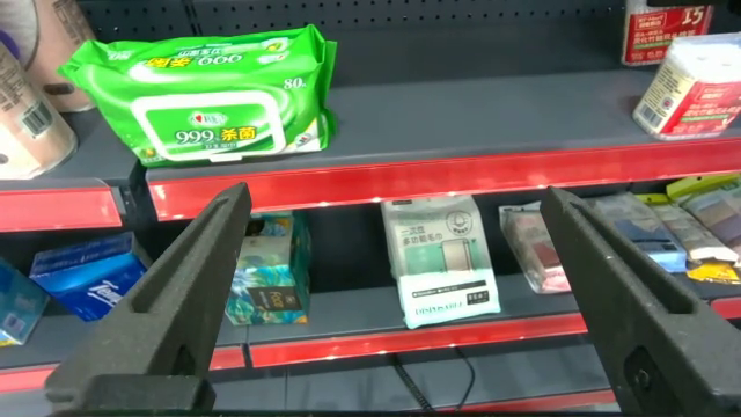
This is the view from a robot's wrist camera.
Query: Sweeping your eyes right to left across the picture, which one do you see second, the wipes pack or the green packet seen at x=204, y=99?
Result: The green packet.
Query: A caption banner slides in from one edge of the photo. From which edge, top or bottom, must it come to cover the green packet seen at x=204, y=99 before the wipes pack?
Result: Top.
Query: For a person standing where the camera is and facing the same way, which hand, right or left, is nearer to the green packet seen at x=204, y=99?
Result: Left.
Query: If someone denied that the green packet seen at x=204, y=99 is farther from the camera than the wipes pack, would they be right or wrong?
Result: Right.
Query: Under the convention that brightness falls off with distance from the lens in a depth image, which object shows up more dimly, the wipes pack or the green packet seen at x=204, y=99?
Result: The wipes pack.
